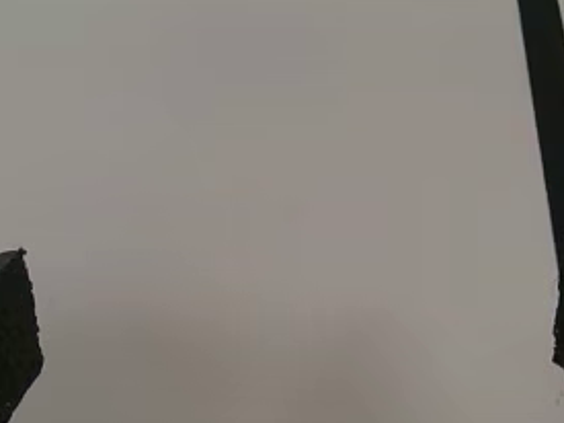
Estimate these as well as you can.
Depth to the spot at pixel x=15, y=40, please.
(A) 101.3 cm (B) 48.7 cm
(B) 48.7 cm
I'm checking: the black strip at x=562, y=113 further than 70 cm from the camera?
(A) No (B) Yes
(A) No
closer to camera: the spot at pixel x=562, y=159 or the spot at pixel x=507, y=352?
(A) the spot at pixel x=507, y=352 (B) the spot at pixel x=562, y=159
(A) the spot at pixel x=507, y=352
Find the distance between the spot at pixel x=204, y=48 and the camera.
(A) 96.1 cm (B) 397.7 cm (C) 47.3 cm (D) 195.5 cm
(C) 47.3 cm
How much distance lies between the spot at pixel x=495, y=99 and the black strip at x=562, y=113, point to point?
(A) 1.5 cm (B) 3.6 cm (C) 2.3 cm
(B) 3.6 cm
